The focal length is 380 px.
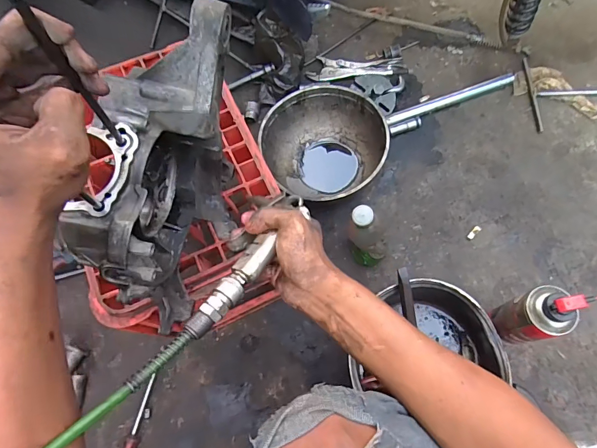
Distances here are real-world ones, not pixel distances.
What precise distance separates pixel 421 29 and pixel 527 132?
0.374 m

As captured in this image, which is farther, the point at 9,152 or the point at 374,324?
the point at 374,324

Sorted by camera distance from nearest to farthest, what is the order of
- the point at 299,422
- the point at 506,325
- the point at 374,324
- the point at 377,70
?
the point at 299,422
the point at 374,324
the point at 506,325
the point at 377,70

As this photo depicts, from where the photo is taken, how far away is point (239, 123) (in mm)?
562

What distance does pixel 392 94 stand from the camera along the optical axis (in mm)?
828

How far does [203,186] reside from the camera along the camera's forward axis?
1.615 feet

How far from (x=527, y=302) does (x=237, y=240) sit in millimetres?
379

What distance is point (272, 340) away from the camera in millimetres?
683

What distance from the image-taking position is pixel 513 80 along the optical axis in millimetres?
806

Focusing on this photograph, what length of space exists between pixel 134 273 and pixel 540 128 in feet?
2.720

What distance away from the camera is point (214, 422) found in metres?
0.645

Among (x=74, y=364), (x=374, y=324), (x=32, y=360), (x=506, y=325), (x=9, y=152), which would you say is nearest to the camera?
(x=9, y=152)

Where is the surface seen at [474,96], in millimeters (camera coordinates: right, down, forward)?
(401, -288, 820)

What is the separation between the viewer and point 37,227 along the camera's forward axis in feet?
0.763

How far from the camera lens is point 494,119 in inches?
31.39

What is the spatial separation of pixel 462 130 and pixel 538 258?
1.025 ft

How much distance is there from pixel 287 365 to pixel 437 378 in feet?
1.325

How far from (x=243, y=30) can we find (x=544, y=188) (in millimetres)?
764

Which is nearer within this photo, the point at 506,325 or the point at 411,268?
the point at 506,325

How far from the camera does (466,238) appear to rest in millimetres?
706

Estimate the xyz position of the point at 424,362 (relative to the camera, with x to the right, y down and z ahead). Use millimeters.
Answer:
(108, 118, 310)

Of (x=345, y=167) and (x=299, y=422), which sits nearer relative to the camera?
(x=299, y=422)

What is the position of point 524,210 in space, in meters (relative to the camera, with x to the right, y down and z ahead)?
(0.449, -0.027, 0.709)
